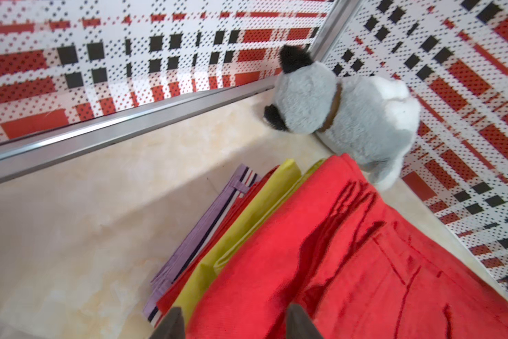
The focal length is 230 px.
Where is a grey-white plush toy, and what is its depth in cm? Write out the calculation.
Pixel: (347, 114)
Edge pixels: (273, 97), (413, 143)
Apparent size = √((413 − 273)² + (143 − 97)²) = 147 px
Physical size ≈ 22.5 cm
Distance = focal length × physical size ÷ apparent size = 230 × 22.5 ÷ 147 = 35.2 cm
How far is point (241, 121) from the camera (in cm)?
40.0
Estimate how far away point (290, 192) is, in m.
0.263
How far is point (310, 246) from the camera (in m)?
0.211
